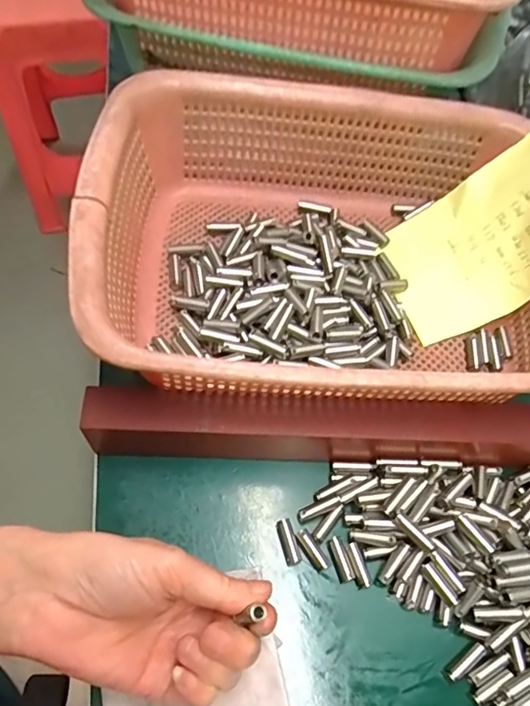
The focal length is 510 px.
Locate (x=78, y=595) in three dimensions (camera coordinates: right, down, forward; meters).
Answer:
(-0.078, 0.101, 0.199)

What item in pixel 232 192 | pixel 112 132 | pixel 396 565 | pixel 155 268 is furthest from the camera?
pixel 232 192

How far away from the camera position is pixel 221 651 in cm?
19.6

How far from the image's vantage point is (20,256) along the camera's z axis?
1.488 m

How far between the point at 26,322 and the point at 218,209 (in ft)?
4.356

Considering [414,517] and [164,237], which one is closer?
[414,517]

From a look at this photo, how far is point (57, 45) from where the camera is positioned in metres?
1.137

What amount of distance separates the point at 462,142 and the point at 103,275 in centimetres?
26.6

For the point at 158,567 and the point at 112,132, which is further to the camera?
the point at 112,132

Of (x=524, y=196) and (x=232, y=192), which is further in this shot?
(x=232, y=192)

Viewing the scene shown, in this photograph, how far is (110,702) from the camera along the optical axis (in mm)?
223

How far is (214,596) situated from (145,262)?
22.7 centimetres

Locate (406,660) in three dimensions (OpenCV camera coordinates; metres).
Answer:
(0.074, 0.161, 0.245)

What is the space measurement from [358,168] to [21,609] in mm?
355

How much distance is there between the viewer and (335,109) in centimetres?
36.9

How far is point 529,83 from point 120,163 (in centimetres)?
29.9

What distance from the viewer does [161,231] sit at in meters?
0.376

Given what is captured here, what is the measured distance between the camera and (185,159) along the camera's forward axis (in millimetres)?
388

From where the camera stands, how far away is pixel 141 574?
0.664 ft

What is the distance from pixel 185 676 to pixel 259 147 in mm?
336

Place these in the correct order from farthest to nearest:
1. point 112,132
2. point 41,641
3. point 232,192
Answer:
point 232,192 > point 112,132 > point 41,641

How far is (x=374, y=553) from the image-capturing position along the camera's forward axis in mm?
272

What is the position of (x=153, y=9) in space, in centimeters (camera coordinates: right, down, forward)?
(-7.6, -22.6, 38.7)
